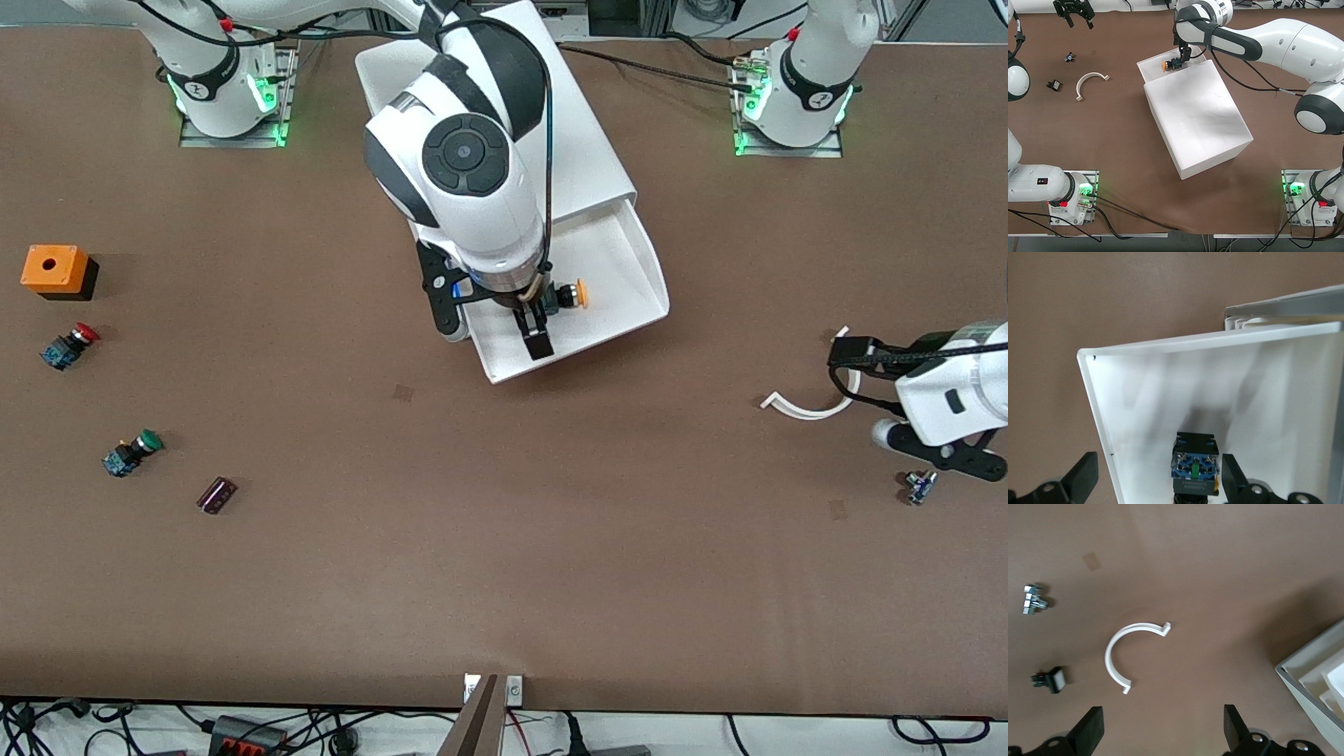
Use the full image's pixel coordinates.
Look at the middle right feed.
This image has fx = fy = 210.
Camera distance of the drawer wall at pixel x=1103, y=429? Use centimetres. Approx. 19.1 centimetres
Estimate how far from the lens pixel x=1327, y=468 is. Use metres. Approx. 0.162 metres
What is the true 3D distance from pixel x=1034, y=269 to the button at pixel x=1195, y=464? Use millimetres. Approx. 386 millimetres
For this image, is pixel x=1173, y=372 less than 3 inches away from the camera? Nope
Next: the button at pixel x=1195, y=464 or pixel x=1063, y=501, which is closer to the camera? Pixel x=1063, y=501
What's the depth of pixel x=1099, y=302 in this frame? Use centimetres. Approx. 35.2 centimetres
